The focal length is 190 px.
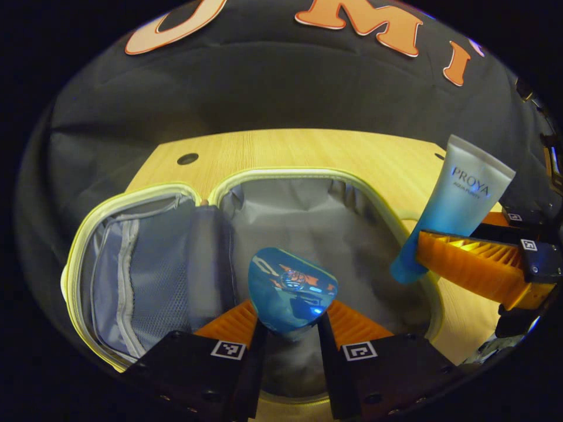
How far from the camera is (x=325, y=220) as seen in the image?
0.25 metres

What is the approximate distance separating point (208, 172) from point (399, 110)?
647 millimetres

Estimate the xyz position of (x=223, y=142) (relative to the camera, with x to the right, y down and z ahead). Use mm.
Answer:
(-165, -218, 482)

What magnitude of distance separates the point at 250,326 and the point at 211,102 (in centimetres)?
52.1

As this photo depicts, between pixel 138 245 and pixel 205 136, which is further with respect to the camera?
pixel 205 136

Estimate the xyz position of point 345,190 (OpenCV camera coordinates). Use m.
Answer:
(0.089, -0.033, 0.249)

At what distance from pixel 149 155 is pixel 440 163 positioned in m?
1.04

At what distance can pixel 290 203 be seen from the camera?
0.853ft

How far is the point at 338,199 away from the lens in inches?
10.18

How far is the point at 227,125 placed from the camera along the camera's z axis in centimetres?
47.1

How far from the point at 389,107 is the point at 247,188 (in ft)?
1.90

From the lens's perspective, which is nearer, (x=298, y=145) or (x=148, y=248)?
(x=148, y=248)

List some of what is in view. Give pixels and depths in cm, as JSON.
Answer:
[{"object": "wooden table", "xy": [295, 149], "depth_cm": 47.8}]

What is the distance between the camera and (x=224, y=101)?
0.39 meters

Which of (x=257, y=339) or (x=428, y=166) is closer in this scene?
(x=257, y=339)

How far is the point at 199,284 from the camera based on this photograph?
0.435 feet

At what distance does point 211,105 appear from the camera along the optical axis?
0.40 meters

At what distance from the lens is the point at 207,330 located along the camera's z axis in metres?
0.07
